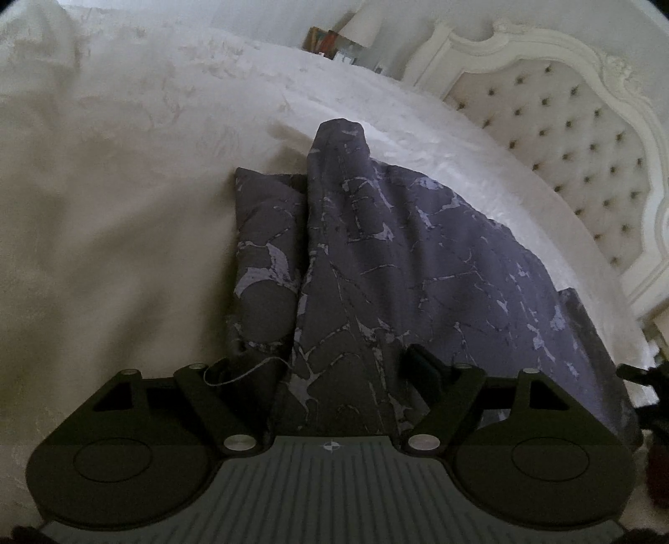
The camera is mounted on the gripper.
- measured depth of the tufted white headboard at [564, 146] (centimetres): 107.4
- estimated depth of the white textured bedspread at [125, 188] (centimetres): 14.8
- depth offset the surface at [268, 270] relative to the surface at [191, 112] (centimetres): -9.7
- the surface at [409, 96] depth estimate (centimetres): 100.3
